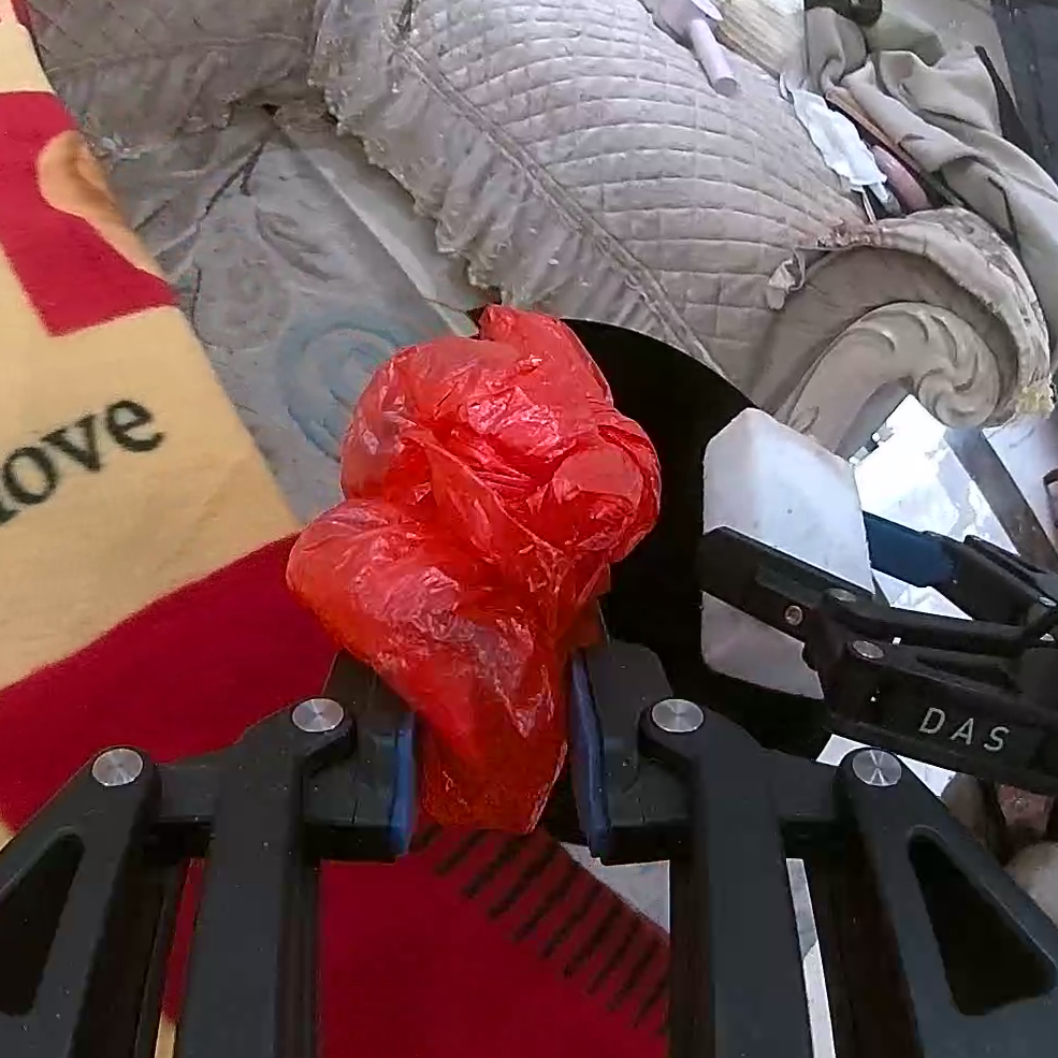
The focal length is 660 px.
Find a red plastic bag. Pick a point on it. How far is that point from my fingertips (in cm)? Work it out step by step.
Where the fingertips would meet: pixel (493, 607), depth ≈ 13.1 cm
Red plastic bag: pixel (499, 481), depth ≈ 10.2 cm
Ahead = object depth − fingertip depth = 10.2 − 13.1 = -2.9 cm
Right of the fingertips ≈ 0.1 cm
Down from the fingertips ≈ -2.8 cm
Straight-line distance = √(ahead² + right² + down²) = √((-2.9)² + 0.1² + (-2.8)²) = 4.0 cm
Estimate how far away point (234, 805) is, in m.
0.062
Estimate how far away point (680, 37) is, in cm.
73.1
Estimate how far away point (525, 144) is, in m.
0.737
